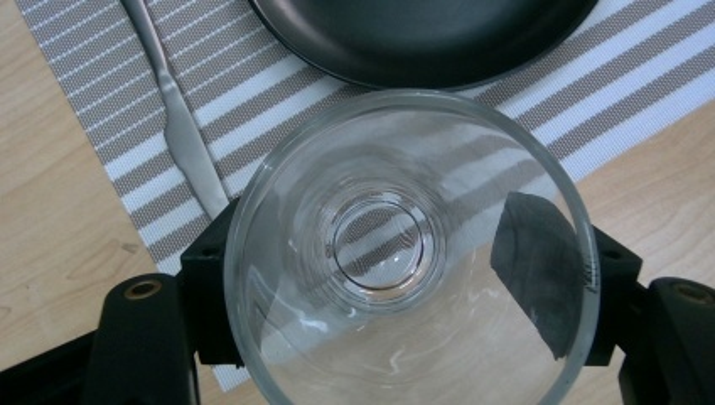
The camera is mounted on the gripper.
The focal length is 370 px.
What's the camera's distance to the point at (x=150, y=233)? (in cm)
21.2 cm

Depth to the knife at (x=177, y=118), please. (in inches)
8.4 in

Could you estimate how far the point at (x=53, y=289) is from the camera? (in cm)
21.3 cm

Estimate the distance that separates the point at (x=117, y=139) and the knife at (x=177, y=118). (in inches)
1.6 in

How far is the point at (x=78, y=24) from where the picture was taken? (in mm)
226 mm

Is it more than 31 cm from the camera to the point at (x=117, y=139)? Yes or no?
No

